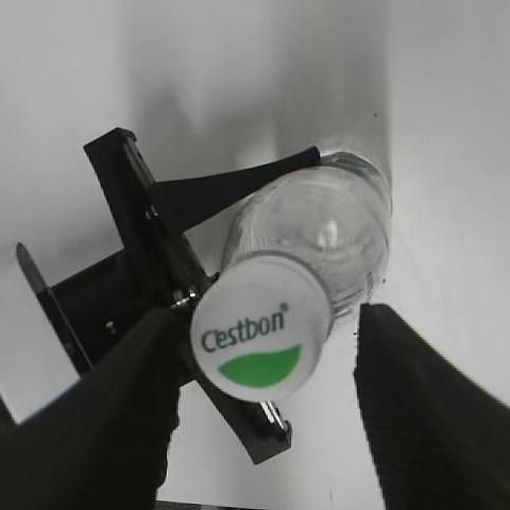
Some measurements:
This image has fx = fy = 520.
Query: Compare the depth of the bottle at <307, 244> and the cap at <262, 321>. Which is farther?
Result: The bottle
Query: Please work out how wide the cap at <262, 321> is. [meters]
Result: Approximately 0.032 metres
